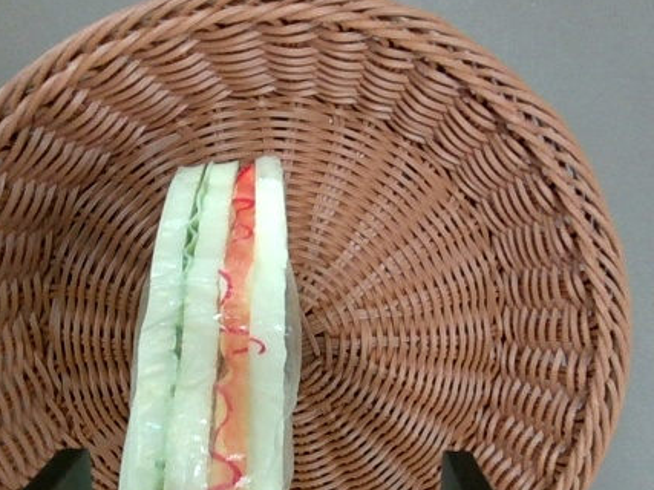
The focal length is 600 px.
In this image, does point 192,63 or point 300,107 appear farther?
point 300,107

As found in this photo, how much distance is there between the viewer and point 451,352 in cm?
28.1

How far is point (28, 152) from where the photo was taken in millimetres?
230

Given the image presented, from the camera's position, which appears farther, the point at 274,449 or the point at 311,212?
the point at 311,212

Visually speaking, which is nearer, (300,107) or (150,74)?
(150,74)

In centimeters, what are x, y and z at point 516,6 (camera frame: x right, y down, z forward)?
(8.8, -11.1, 28.2)

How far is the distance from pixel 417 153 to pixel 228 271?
11.0 centimetres

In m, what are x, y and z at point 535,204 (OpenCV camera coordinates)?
(0.088, -0.017, 0.253)

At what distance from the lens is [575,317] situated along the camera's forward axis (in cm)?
25.3

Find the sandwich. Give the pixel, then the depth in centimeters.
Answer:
(210, 369), 19.2 centimeters

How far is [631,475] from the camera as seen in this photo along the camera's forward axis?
320 millimetres

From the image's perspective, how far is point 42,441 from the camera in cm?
26.5

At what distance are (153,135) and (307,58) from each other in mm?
77

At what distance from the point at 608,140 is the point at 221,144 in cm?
18.7

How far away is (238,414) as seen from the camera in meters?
0.184

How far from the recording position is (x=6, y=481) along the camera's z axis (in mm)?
247

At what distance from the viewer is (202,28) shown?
0.222m

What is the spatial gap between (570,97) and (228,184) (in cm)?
17.0
